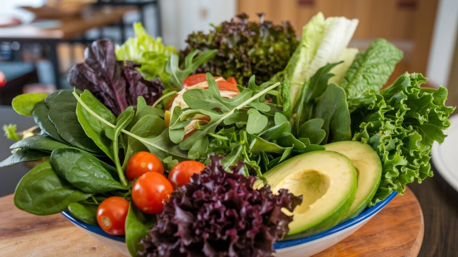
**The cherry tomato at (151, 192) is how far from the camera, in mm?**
That's 458 millimeters.

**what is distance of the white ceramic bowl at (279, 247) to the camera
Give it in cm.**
Around 43.8 centimeters.

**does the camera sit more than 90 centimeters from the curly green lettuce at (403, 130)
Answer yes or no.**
no

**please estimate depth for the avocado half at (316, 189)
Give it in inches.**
Maybe 19.3 inches.

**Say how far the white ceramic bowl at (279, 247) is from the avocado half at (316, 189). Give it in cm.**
~7.3 centimeters

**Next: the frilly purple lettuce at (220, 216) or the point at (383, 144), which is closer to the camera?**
The frilly purple lettuce at (220, 216) is nearer the lens.

